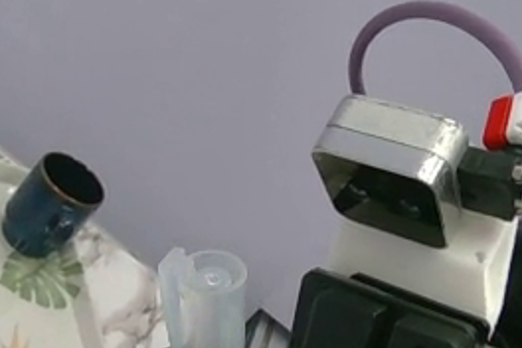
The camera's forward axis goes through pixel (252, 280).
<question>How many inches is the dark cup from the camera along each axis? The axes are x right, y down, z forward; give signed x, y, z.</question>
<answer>-6.6, -2.6, 25.5</answer>
